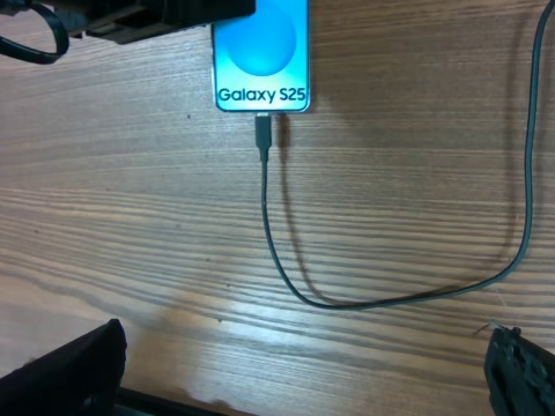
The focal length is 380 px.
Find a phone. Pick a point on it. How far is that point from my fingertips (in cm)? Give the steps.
Where the fingertips would meet: pixel (305, 344), depth ≈ 9.5 cm
Phone: pixel (259, 41), depth ≈ 25.6 cm
Forward = object depth − fingertip depth = 25.6 − 9.5 = 16.1 cm
Right of the fingertips ≈ -3.2 cm
Down from the fingertips ≈ -14.9 cm
Total distance = √(forward² + right² + down²) = √(16.1² + (-3.2)² + (-14.9)²) = 22.2 cm
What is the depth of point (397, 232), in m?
0.283
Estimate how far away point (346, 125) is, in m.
0.280
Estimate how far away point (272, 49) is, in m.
0.258
